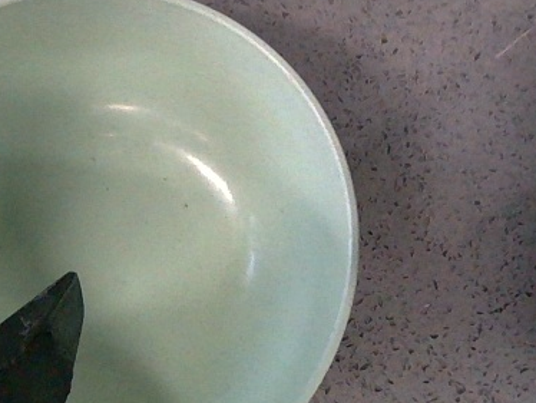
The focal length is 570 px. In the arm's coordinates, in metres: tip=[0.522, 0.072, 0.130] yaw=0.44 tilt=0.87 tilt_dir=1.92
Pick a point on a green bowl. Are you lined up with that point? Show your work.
Green bowl: pixel (108, 132)
Where the gripper would land if lowered straight down: (253, 320)
Gap right in the image ~ -0.049 m
Gap up in the image ~ 0.057 m
Image right, in the arm's axes = (cos(yaw), sin(yaw)) = (cos(0.44), sin(0.44)) = (0.905, 0.426)
Image up, in the arm's axes = (-sin(yaw), cos(yaw)) = (-0.426, 0.905)
Move = gap right * image right + gap up * image up = -0.049 * (0.905, 0.426) + 0.057 * (-0.426, 0.905) = (-0.069, 0.031) m
Target = tip + move = (0.522, 0.072) + (-0.069, 0.031) = (0.453, 0.103) m
Distance to move = sqrt((-0.069)**2 + 0.031**2) = 0.076 m
Lined up (within 0.02 m)? 0.076 >= 0.02, so no
